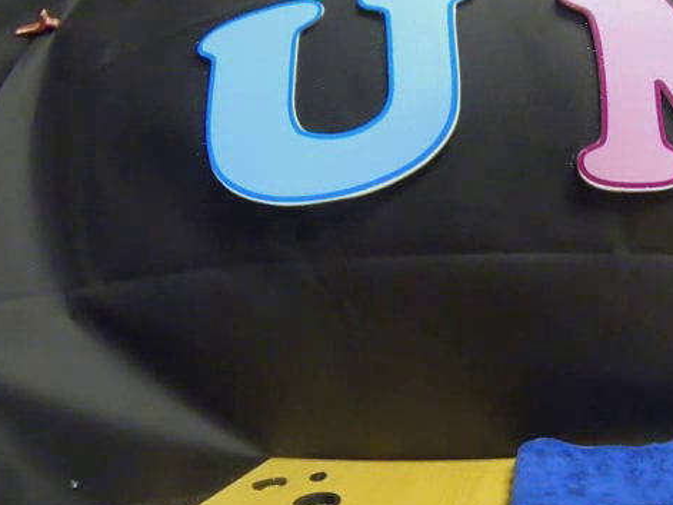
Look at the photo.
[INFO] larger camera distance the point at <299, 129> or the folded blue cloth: The point at <299, 129>.
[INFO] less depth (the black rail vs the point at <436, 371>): Not in view.
